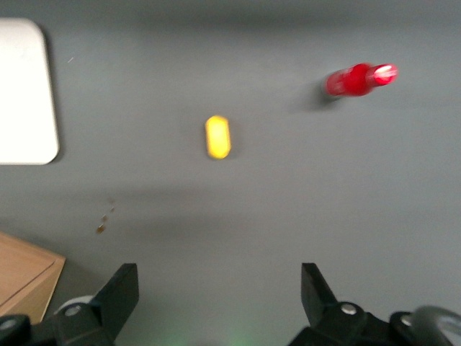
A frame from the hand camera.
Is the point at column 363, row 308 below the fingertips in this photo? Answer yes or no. Yes.
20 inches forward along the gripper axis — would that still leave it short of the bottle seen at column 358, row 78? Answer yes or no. no
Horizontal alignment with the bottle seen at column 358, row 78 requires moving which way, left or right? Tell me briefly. Easy: right.
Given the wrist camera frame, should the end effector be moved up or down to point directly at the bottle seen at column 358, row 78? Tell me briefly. Needs to go up.
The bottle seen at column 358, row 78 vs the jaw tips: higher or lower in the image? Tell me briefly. The bottle seen at column 358, row 78 is higher in the image.
